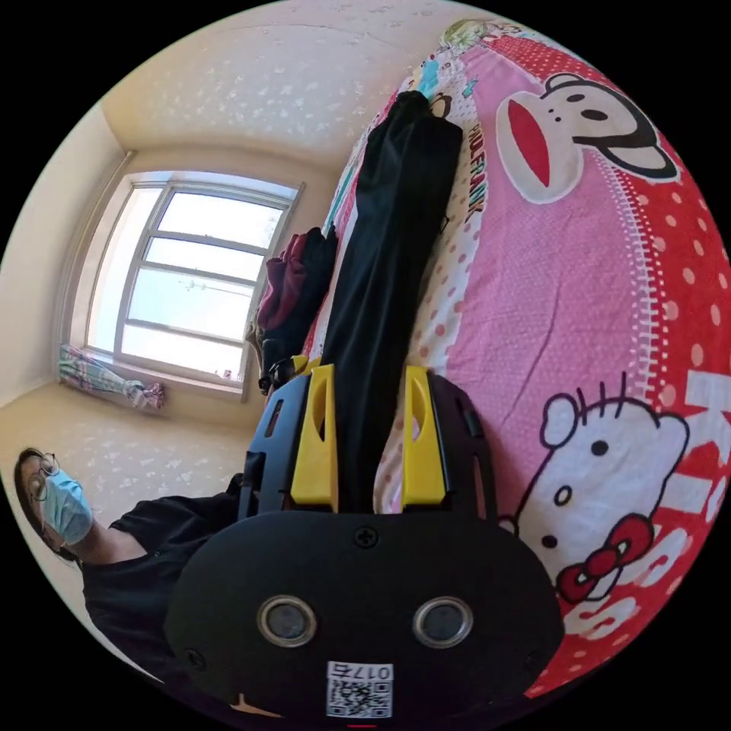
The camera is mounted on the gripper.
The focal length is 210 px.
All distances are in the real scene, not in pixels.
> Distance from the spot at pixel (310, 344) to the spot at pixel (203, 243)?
The estimated distance from the spot at pixel (310, 344) to the spot at pixel (203, 243) is 1.91 metres.
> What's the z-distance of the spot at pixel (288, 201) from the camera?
Along the camera's viewing axis, the spot at pixel (288, 201) is 1.51 metres out.
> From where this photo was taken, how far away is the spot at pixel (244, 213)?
The spot at pixel (244, 213) sits 1.47 metres from the camera.
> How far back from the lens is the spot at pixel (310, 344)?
The camera is separated from the spot at pixel (310, 344) by 0.56 metres.
